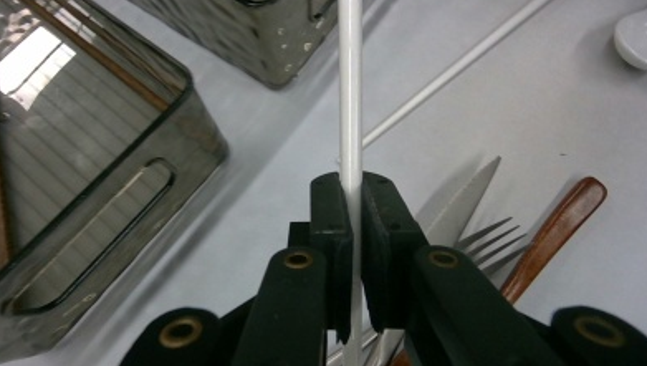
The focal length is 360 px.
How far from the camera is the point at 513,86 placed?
23.0 centimetres

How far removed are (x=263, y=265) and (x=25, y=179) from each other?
0.153 meters

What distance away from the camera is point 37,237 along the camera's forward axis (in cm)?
12.8

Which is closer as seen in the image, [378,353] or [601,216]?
[378,353]

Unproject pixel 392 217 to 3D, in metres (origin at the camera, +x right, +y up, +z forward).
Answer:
(0.016, -0.008, 0.082)

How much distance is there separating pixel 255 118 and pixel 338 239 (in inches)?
6.38

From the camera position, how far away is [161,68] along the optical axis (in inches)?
6.55

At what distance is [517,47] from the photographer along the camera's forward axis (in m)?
0.238

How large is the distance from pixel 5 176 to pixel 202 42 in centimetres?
14.3

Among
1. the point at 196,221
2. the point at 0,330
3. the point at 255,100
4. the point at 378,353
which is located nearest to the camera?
the point at 0,330

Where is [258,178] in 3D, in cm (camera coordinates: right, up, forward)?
(-3.8, 0.3, 21.4)

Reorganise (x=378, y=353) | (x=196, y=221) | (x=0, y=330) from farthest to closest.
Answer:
(x=196, y=221), (x=378, y=353), (x=0, y=330)

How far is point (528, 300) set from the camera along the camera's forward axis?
0.196 meters

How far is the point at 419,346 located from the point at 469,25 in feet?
0.771

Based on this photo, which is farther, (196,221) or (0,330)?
(196,221)

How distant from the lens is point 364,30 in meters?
0.241

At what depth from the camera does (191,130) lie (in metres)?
0.164

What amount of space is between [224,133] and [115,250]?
89 millimetres

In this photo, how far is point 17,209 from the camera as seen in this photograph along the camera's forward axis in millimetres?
206

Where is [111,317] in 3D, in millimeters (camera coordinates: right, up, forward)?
(-115, -73, 193)

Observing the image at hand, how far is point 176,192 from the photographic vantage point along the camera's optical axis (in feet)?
0.623

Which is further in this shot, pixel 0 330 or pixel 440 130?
pixel 440 130

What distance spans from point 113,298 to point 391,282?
0.595ft
